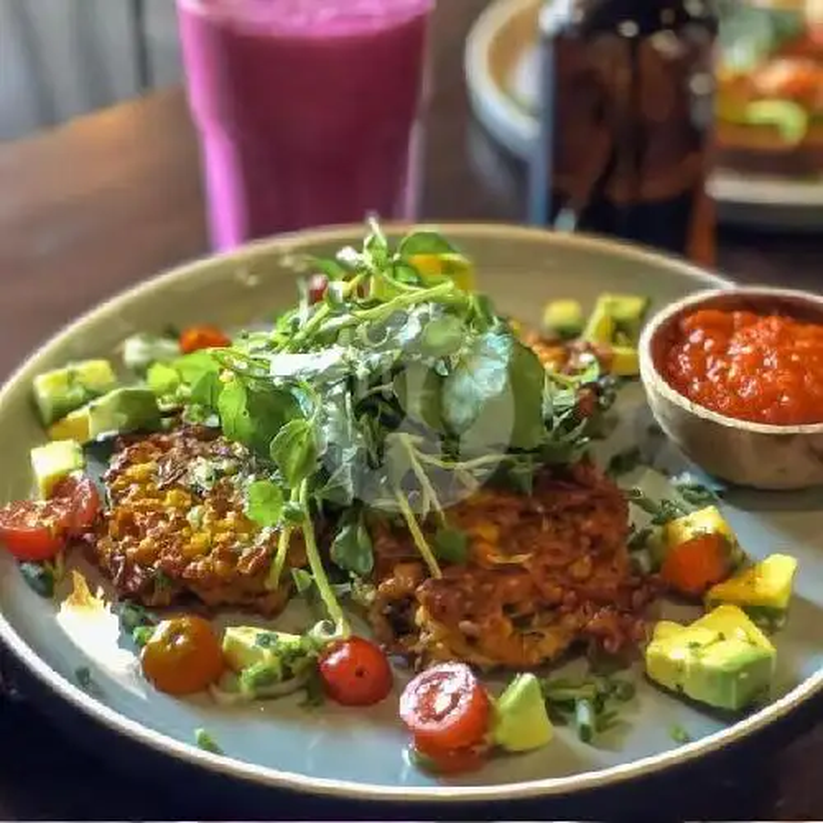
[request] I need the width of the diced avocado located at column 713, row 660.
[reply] Just about 2.8 cm.
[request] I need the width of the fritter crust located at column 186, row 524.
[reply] Just about 6.7 cm.
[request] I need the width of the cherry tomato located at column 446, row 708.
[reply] Just about 2.5 cm.
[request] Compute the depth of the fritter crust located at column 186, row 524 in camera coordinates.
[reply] 71.2 cm.
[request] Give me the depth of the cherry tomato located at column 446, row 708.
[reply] 65.2 cm, roughly.
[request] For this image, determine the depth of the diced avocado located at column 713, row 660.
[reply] Its depth is about 66.2 cm.
